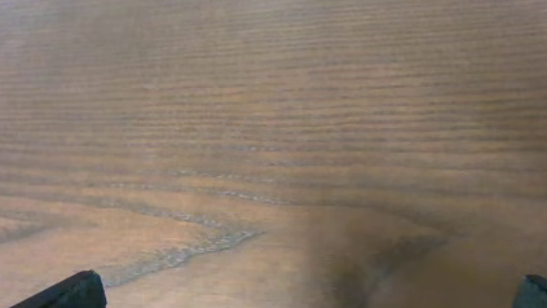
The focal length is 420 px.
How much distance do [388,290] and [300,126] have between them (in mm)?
89

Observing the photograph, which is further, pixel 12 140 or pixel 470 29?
pixel 12 140

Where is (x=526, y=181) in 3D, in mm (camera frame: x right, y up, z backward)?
(110, -12, -173)

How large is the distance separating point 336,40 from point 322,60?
0.015 m

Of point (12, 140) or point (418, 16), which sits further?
point (12, 140)

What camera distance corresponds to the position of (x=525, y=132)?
0.182 m

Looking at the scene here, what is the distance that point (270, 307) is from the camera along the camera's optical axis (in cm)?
17.8

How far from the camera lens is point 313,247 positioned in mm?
184

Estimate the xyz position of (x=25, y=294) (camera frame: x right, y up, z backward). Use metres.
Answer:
(-0.119, -0.068, -0.210)

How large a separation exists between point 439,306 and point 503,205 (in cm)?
5.1

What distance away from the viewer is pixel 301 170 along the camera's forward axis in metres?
0.202

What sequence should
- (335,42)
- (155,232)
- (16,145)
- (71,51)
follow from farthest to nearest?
(71,51)
(16,145)
(335,42)
(155,232)

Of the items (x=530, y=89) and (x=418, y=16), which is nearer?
(x=530, y=89)

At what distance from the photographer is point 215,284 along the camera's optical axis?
18.8 cm

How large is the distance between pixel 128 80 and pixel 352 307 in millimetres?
178

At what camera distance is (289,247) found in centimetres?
18.7

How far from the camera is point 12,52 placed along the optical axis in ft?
0.952

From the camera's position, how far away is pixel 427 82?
206 mm

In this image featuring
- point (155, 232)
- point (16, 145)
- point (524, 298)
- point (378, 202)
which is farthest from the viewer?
point (16, 145)

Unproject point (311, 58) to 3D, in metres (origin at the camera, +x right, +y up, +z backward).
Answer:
(0.021, 0.052, -0.229)

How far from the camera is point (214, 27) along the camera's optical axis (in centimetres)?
25.5

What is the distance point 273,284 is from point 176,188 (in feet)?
0.229

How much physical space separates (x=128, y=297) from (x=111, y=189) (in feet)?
0.187
